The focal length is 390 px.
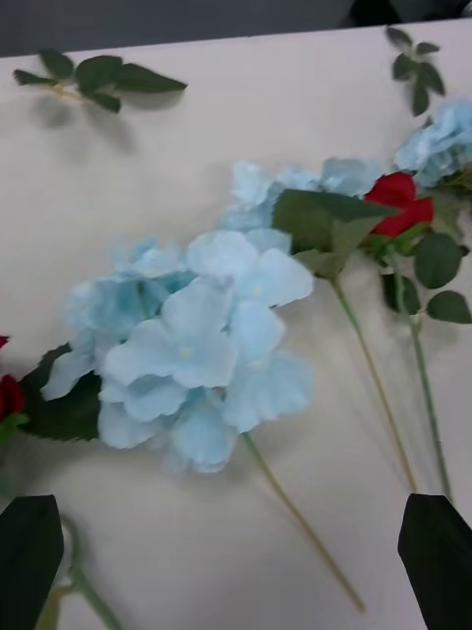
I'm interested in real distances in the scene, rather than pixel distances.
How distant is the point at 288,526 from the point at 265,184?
260 mm

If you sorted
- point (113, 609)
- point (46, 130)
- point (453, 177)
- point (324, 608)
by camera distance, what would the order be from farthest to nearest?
point (453, 177)
point (46, 130)
point (324, 608)
point (113, 609)

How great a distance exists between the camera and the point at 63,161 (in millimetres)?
302

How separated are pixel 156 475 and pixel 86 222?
7.48 inches

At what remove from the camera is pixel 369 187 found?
0.330m

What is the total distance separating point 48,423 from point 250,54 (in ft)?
1.402

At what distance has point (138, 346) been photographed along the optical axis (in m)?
0.185

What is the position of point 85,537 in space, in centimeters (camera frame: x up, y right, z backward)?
(-13.2, -8.8, -22.5)

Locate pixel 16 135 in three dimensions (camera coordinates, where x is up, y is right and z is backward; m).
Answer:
(0.139, -0.168, -0.295)

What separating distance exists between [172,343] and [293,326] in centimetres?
16.2

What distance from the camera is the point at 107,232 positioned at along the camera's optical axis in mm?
295

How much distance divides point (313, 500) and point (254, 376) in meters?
0.147

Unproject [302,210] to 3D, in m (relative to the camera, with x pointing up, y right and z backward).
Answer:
(0.074, 0.048, -0.270)

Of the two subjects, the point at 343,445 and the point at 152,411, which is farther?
the point at 343,445

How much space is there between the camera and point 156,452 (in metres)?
0.255

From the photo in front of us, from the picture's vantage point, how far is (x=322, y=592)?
0.861 ft

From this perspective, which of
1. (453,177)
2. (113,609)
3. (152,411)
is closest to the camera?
(152,411)

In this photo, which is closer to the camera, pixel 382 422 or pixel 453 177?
pixel 382 422

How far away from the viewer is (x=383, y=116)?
477 millimetres

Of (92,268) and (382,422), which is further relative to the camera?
(382,422)

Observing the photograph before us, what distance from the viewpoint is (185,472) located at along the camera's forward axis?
0.844ft

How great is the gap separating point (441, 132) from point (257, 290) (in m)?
0.330

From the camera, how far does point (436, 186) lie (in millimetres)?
449
